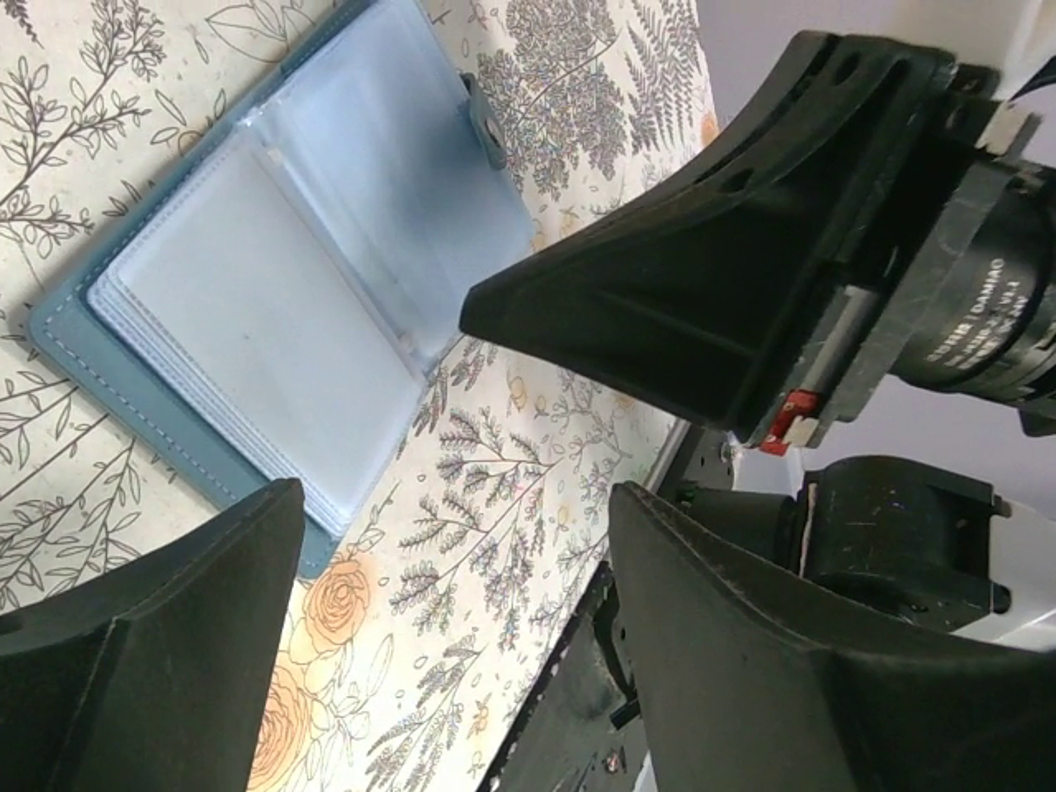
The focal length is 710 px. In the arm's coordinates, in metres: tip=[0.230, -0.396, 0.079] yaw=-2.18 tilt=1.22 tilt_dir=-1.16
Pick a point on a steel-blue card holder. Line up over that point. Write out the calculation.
Steel-blue card holder: at (111, 367)
Going straight down, the gripper lands at: (247, 481)
Gap right in the picture ≈ -0.041 m
Gap up in the picture ≈ 0.026 m
Picture right, in the arm's axes = (cos(yaw), sin(yaw)) = (cos(-2.18), sin(-2.18)) = (-0.572, -0.820)
Picture up, in the arm's axes = (-sin(yaw), cos(yaw)) = (0.820, -0.572)
Move = gap right × picture right + gap up × picture up = -0.041 × (-0.572, -0.820) + 0.026 × (0.820, -0.572) = (0.045, 0.019) m
Goal = tip + move = (0.230, -0.396) + (0.045, 0.019) = (0.275, -0.377) m
Length of the move = √(0.045² + 0.019²) = 0.049 m
Lined up already (within 0.02 m)? 0.049 ≥ 0.02, so no
